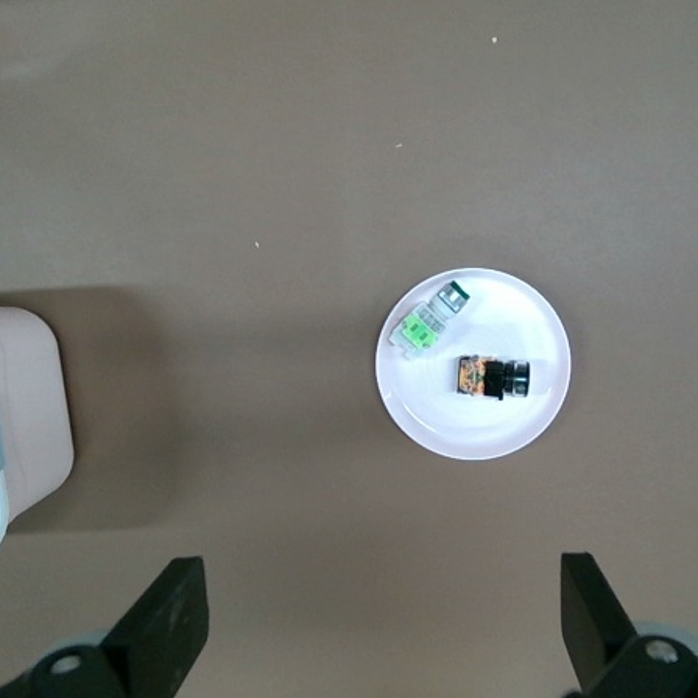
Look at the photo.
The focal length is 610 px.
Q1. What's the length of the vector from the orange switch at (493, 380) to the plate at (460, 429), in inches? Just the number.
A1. 2.6

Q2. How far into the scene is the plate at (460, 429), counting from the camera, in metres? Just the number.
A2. 0.598

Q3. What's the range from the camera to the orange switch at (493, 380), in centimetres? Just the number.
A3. 56.7

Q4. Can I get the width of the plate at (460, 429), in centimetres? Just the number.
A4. 18.7

